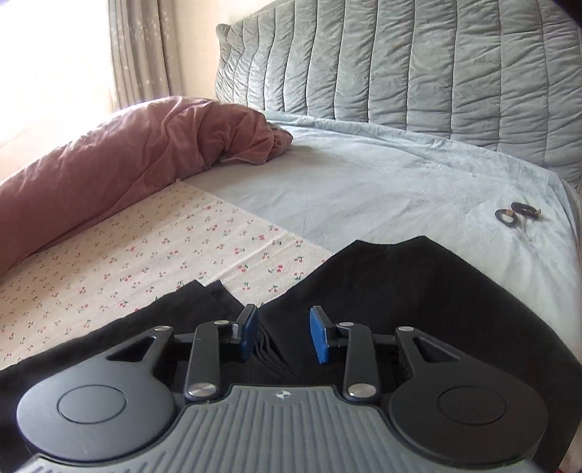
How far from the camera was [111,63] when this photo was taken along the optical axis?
139.8 centimetres

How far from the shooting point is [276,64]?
0.955m

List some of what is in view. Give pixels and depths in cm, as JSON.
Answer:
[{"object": "pants", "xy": [418, 291], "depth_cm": 22.5}, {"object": "pale blue sheet", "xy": [400, 182], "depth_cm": 48.6}, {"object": "cherry cloth", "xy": [146, 255], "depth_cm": 36.4}, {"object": "quilted grey-green headboard", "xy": [400, 73], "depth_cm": 59.1}]

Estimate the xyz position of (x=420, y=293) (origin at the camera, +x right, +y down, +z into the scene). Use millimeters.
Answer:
(124, 39, 223)

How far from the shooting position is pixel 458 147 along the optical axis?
53.7 cm

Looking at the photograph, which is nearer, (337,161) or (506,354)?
(506,354)

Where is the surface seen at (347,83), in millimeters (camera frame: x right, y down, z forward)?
(206, -539, 740)

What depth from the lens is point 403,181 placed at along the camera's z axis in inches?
19.24

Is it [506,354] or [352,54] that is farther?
[352,54]

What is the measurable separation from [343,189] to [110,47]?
2.221m

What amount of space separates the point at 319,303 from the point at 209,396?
19.0 cm

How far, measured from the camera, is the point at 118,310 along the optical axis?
27.4cm

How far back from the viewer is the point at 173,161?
58.1 cm

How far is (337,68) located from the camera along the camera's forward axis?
747 mm

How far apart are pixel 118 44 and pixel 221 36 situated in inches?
41.10

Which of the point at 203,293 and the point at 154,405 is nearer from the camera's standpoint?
the point at 154,405

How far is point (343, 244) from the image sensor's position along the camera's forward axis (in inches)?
13.36

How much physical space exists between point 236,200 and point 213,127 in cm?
27.9
